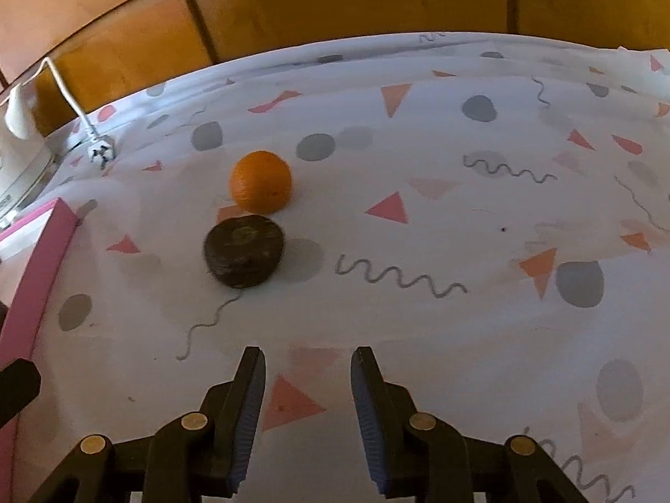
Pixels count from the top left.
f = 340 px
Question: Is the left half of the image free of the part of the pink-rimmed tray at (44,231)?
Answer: no

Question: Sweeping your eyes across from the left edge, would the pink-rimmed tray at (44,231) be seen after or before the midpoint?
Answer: before

